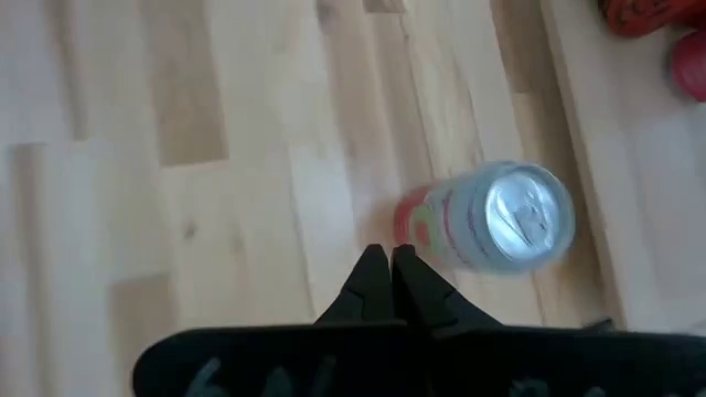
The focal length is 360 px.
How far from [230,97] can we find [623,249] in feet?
1.121

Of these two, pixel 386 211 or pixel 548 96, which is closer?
pixel 386 211

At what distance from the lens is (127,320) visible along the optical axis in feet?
0.768

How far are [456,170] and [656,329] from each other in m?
0.212

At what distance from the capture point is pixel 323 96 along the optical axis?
288 mm

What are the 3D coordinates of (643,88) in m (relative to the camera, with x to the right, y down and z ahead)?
(0.262, -0.101, 0.322)

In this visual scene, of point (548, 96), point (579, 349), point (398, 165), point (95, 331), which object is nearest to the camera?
point (579, 349)

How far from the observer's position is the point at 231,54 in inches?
10.74

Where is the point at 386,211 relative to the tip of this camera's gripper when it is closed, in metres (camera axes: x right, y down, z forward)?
(0.014, -0.009, 0.181)

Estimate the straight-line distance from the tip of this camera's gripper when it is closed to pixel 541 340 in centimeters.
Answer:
7.4

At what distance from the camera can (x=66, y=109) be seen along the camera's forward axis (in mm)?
240

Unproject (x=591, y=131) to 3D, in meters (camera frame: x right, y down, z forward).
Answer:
(0.200, -0.058, 0.302)

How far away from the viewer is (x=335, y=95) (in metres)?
0.291

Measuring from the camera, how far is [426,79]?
12.39 inches

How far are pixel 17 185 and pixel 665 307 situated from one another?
497 mm

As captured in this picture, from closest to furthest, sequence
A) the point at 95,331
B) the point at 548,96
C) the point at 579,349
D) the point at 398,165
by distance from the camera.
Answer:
the point at 579,349 < the point at 95,331 < the point at 398,165 < the point at 548,96

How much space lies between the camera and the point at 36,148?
232 millimetres

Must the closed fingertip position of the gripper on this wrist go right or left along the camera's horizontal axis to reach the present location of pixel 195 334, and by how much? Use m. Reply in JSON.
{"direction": "left", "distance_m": 0.027}

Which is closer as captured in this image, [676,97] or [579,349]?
[579,349]

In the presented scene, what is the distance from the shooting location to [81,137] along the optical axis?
24.0cm

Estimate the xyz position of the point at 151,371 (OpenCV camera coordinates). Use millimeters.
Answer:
(-21, 17, 36)

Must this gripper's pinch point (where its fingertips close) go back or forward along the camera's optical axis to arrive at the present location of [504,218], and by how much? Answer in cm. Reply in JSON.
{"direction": "forward", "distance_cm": 7.4}

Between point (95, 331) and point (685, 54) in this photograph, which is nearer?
point (95, 331)

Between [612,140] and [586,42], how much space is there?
9.0 centimetres

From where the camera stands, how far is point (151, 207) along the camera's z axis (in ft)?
0.807

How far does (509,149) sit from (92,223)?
33.7 cm

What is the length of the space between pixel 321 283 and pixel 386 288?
203mm
